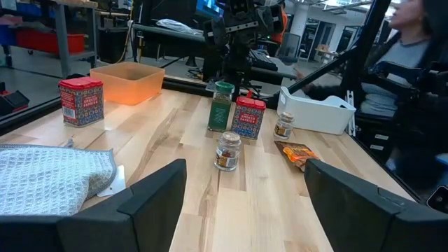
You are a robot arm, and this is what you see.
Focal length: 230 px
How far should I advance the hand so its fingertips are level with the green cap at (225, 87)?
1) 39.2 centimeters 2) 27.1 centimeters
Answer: 1) 39.2 centimeters
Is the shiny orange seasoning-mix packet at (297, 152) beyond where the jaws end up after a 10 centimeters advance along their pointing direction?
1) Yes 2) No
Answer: 1) Yes
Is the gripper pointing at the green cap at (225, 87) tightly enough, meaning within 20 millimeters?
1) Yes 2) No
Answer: 2) No
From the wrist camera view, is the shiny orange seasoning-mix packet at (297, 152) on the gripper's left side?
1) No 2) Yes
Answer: 1) No
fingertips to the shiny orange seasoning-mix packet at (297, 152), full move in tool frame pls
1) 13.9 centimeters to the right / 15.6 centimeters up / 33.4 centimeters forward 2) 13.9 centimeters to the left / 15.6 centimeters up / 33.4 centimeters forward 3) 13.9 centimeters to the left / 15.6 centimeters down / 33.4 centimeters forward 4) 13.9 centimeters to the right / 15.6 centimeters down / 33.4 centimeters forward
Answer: 4) 13.9 centimeters to the right / 15.6 centimeters down / 33.4 centimeters forward
